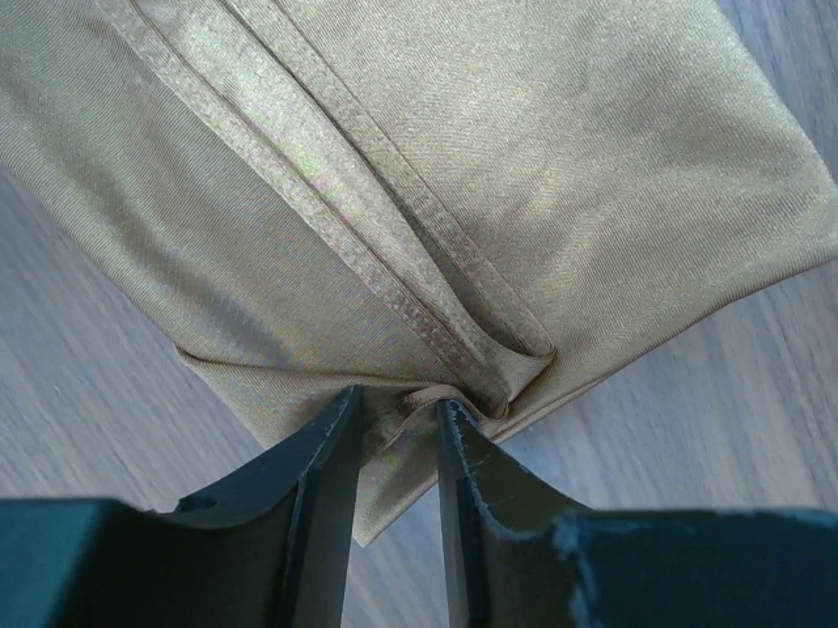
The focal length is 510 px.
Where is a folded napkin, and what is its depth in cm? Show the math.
Pixel: (524, 196)
Endpoints: (104, 271), (800, 271)
Apparent span = 800 - 104 = 696 px
True span ≈ 18.5 cm
Depth = focal length × true span / apparent span = 510 × 18.5 / 696 = 13.6 cm
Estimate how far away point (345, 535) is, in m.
0.114
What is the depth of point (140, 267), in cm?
14.5
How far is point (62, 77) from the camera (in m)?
0.136
